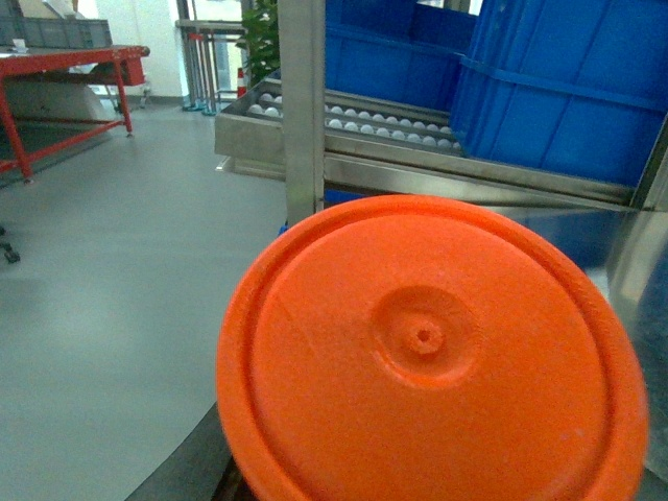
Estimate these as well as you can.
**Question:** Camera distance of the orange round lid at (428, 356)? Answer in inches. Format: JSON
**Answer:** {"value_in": 2.7}

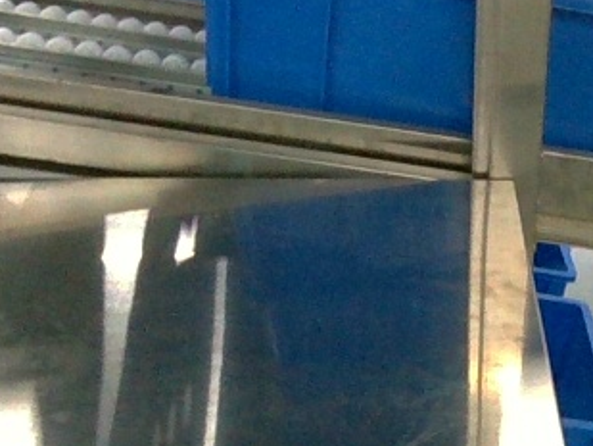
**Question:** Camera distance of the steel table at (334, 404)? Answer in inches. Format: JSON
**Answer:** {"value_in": 17.3}

